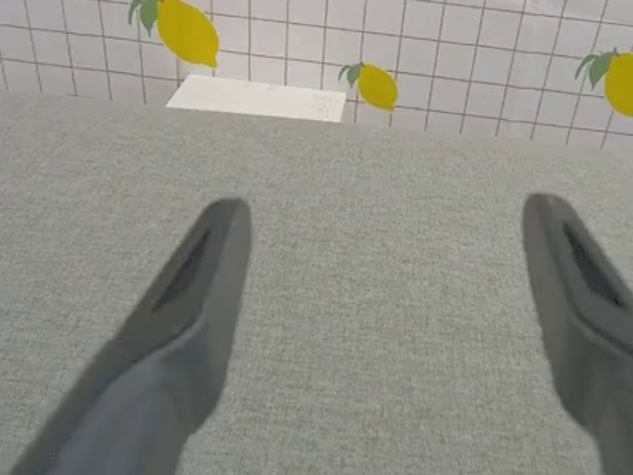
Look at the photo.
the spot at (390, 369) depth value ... 9.9 in
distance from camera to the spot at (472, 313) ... 10.8 in
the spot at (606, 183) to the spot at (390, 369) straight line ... 7.6 in
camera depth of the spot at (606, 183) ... 14.5 in
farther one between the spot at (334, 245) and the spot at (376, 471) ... the spot at (334, 245)
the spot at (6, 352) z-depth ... 9.9 in
